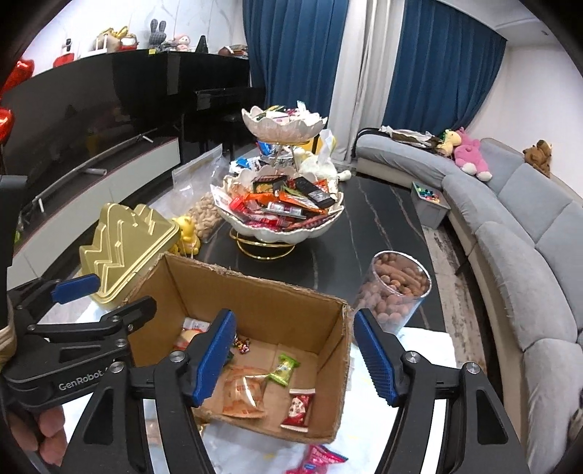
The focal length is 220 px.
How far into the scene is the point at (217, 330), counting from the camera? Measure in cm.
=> 9.2 centimeters
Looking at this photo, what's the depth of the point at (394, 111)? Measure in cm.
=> 190.5 centimeters
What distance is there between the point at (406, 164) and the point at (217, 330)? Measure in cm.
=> 180.2 centimeters
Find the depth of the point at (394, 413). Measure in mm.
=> 254 millimeters
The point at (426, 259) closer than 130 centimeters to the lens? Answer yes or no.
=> yes
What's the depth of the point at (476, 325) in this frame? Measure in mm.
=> 828 millimeters
